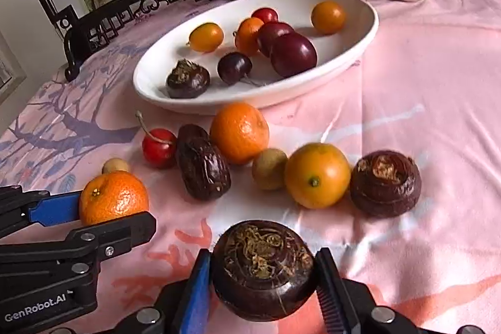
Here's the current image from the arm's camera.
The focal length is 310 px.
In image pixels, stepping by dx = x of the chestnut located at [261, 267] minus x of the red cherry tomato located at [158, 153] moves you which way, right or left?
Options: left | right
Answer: right
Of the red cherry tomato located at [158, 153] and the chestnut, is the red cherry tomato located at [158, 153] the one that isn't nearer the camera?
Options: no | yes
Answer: yes
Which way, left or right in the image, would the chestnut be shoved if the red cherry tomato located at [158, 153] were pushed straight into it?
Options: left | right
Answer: right
